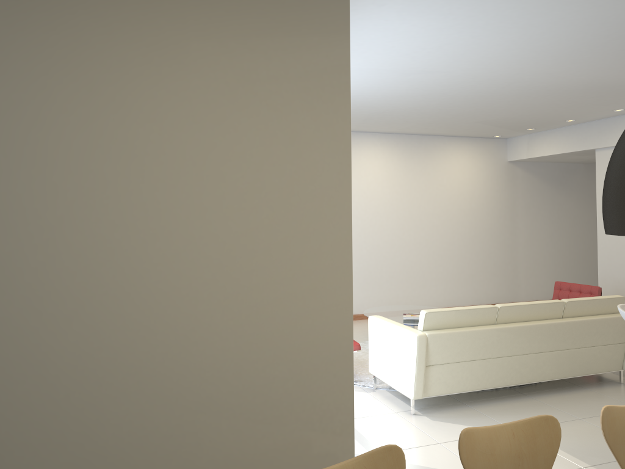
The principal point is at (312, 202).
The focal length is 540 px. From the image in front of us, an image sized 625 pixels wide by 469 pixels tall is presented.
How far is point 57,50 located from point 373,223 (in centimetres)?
732

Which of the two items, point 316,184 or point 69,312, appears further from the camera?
point 316,184

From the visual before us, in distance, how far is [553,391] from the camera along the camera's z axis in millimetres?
5375

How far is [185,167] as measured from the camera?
8.25ft

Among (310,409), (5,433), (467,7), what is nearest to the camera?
(5,433)

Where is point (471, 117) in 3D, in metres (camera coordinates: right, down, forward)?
(2.35, -1.26, 7.99)

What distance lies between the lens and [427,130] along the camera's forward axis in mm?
9230

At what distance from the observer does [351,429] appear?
9.04 feet

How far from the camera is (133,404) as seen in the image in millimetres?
2412

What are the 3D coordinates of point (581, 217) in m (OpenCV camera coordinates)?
(5.39, 0.30, 10.81)

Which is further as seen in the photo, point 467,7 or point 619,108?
point 619,108

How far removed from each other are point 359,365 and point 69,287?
14.9 ft

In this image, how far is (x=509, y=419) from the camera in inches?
183

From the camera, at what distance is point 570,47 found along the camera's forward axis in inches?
184

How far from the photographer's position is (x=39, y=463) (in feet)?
7.48

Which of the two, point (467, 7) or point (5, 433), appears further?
point (467, 7)

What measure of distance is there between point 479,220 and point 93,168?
340 inches

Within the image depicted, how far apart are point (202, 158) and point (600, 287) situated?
6.31 m

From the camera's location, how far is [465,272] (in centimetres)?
985

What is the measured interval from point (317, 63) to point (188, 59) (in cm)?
64

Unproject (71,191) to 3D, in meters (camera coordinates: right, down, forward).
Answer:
(-1.05, -0.05, 2.35)

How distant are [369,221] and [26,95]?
24.0 ft

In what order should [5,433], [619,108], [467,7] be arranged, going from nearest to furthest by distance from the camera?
[5,433]
[467,7]
[619,108]
